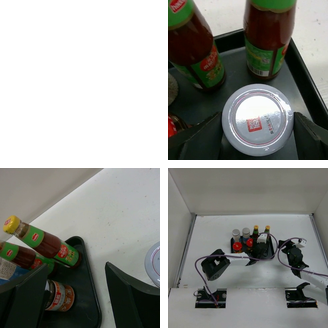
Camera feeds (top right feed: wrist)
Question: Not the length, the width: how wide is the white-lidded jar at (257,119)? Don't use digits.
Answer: Six centimetres.

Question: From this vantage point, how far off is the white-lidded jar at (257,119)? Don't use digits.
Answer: Thirteen centimetres.

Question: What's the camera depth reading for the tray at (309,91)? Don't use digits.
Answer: Twenty-four centimetres.

